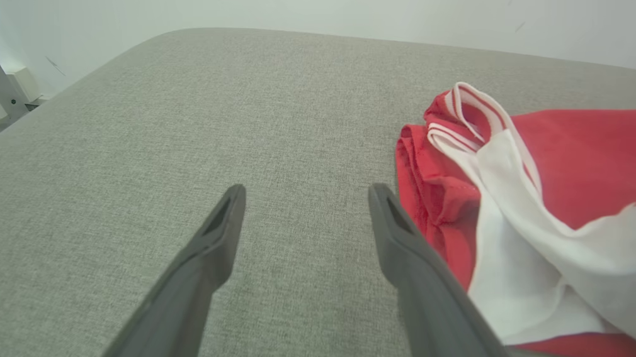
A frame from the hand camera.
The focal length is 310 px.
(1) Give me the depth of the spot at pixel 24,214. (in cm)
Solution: I'd estimate 17.8 cm.
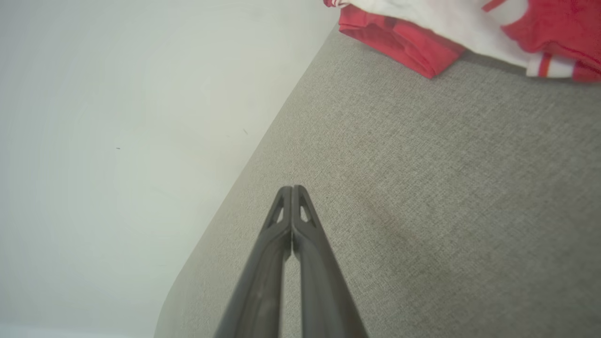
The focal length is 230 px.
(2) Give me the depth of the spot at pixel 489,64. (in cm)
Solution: I'd estimate 14.2 cm.
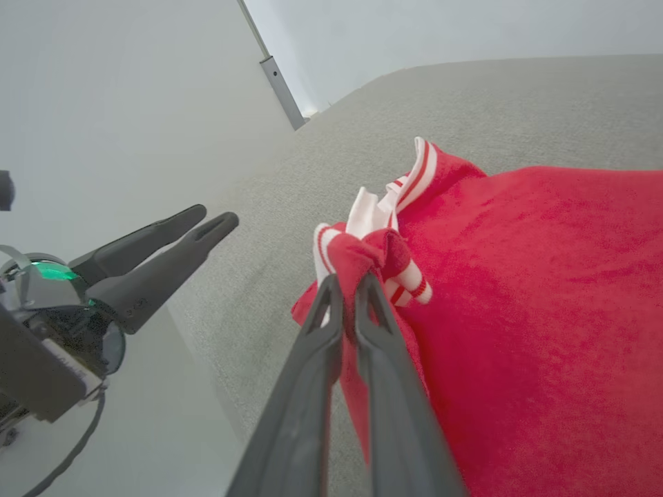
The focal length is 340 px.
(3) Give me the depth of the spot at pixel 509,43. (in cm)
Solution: I'd estimate 55.3 cm.
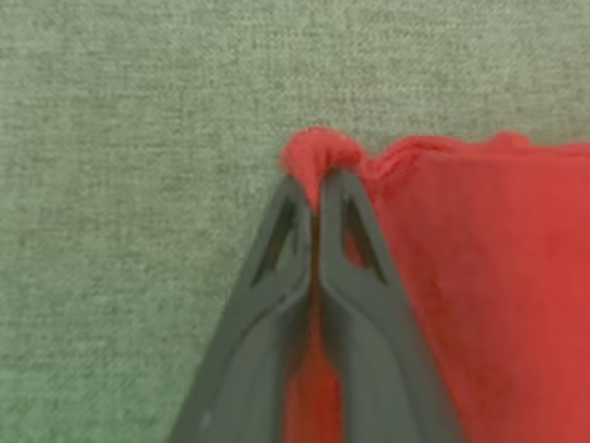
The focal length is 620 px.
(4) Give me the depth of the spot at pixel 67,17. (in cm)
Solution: I'd estimate 10.9 cm.
